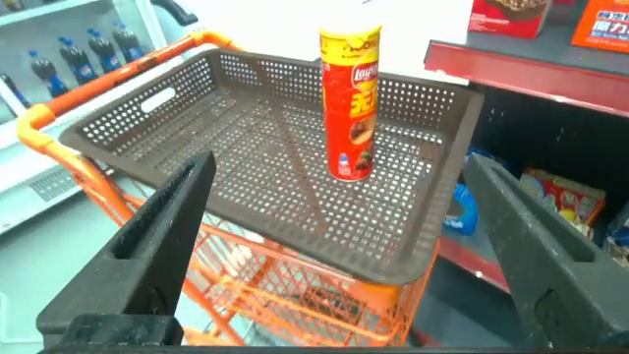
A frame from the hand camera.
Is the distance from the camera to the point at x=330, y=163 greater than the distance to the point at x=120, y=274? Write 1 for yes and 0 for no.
1
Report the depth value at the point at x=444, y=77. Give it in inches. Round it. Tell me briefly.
Roughly 20 in from the viewpoint.
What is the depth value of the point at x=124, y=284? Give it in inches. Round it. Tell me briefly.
Its depth is about 3 in.
